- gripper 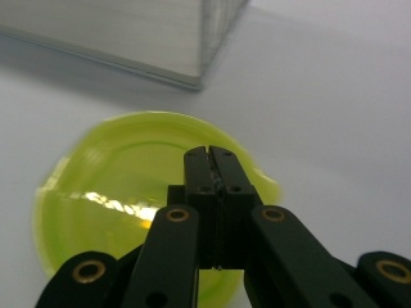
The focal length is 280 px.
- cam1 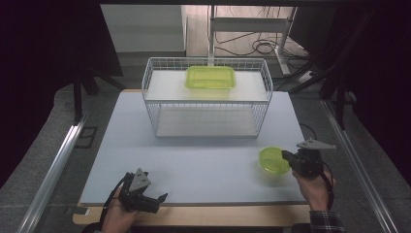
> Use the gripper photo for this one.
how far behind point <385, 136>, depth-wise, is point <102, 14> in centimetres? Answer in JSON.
{"estimate_cm": 5.2}
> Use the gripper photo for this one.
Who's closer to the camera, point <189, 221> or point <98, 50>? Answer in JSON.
{"estimate": "point <189, 221>"}
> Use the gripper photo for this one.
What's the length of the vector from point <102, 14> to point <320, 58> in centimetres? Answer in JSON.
{"estimate_cm": 23.4}
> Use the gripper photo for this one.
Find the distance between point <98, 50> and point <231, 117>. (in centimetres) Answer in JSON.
{"estimate_cm": 14.3}
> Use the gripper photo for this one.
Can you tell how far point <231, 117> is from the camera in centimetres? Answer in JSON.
{"estimate_cm": 24.4}
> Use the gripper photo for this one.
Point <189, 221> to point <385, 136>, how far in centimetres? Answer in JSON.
{"estimate_cm": 23.1}
